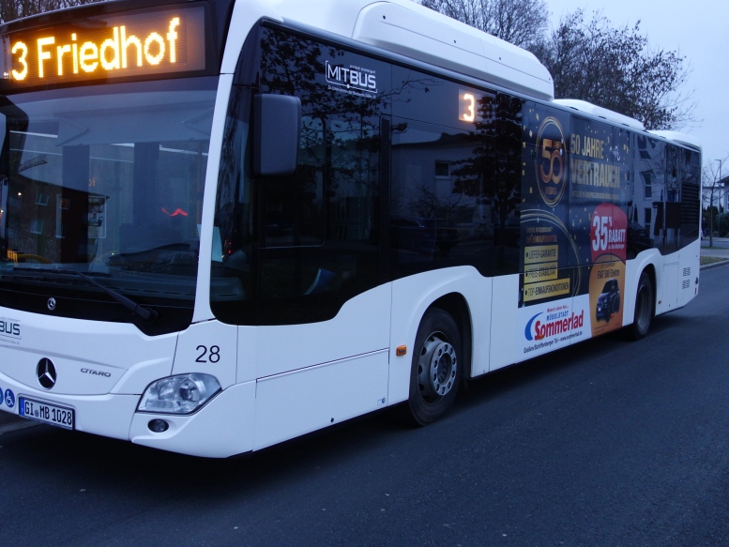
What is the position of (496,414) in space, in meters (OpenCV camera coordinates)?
(1.16, 1.24, 6.82)

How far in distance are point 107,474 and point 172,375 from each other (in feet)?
4.18

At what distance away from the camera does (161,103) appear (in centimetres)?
431

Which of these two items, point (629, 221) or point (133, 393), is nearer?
point (133, 393)

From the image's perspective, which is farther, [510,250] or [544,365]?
[544,365]

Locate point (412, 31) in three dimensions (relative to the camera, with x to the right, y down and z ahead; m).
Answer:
(0.37, -1.90, 5.91)

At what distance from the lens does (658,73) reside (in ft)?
91.9

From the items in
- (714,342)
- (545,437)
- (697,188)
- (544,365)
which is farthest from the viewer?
(697,188)

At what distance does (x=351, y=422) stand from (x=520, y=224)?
298cm

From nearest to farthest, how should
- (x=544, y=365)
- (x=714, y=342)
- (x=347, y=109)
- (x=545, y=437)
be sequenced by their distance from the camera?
(x=347, y=109) < (x=545, y=437) < (x=544, y=365) < (x=714, y=342)

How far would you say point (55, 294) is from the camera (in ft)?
14.7

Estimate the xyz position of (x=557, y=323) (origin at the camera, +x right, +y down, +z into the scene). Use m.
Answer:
(2.05, 0.52, 8.23)

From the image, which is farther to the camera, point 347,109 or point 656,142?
point 656,142

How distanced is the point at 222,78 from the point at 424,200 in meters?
2.23

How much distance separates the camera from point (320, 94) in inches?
190

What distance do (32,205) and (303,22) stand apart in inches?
85.7

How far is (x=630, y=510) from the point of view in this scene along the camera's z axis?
4.68 m

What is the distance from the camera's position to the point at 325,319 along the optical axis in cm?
489

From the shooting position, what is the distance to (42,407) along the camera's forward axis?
458 centimetres

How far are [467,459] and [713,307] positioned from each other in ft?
38.5

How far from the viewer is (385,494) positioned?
4787 mm

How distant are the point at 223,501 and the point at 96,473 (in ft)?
3.31

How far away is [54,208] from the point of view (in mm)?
4608
